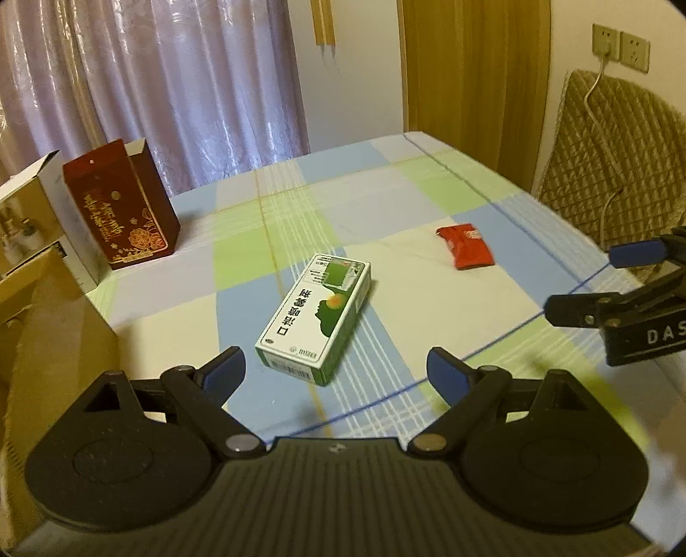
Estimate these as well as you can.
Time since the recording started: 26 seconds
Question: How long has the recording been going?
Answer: The recording has been going for 26 seconds.

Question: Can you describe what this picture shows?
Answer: A black robotic gripper faces a table with a checked cloth, which holds several boxes and a small packet, with a shiny curtain and wooden panel behind.

Question: Depth ordering question: the red packet located at (465, 252) in front of point (331, 14) relative to the camera?
Answer: Yes.

Question: The dark red box located at (122, 206) and point (106, 61): how much farther off is the second one? Tell me briefly.
Answer: Roughly 47.5 cm.

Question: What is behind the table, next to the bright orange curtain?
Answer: The curtain is pale purple, not orange.

Question: Is point (358, 28) at a shallower depth than point (420, 398)?
Answer: No.

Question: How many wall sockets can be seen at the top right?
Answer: There are two wall sockets.

Question: I need to know: is the point located at (429, 300) over 10 cm from the camera?
Answer: Yes.

